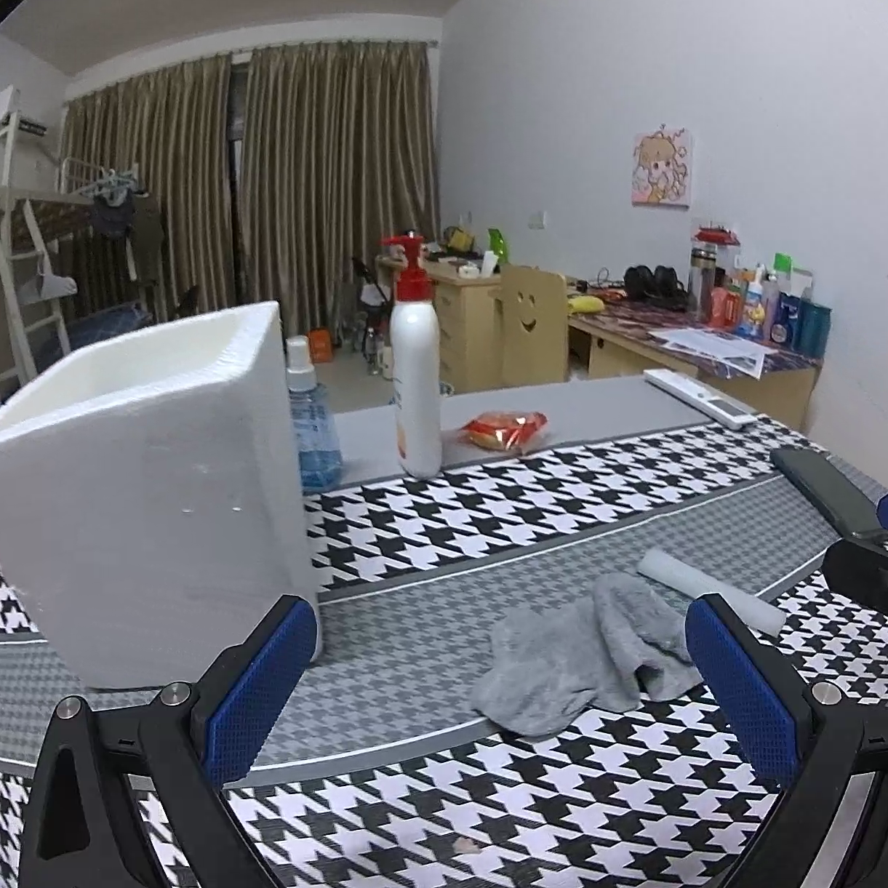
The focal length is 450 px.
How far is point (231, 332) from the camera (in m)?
0.247
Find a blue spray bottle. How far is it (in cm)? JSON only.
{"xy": [310, 427], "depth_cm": 33.0}
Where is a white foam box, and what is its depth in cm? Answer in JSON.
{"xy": [141, 484], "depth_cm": 12.7}
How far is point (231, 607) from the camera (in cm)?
16.8
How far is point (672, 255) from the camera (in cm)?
134.7
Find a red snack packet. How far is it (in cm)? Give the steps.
Pixel: (503, 427)
Edges: (460, 432), (540, 432)
Size in the image = 540 − 460 = 80 px
True size ≈ 7.6 cm
Distance from the camera = focal length × true size / size in the image = 450 × 7.6 / 80 = 42.8 cm
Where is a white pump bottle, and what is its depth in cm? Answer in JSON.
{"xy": [417, 389], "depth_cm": 33.4}
